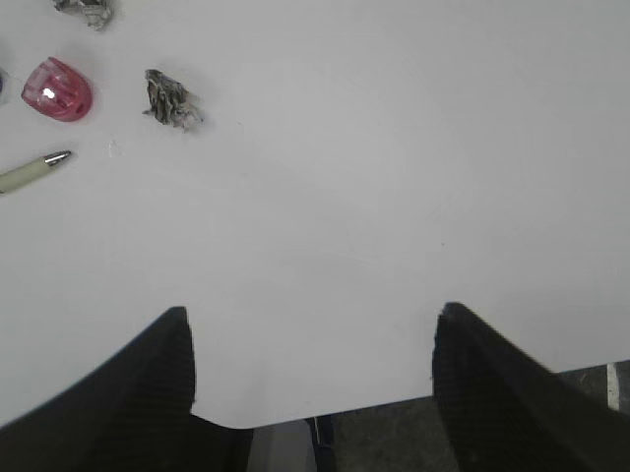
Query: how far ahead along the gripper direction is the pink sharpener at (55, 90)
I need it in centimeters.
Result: 24.6 centimeters
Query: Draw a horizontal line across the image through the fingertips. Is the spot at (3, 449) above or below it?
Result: Below
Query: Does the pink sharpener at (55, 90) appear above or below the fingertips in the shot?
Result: Above
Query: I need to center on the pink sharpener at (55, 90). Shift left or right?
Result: Left
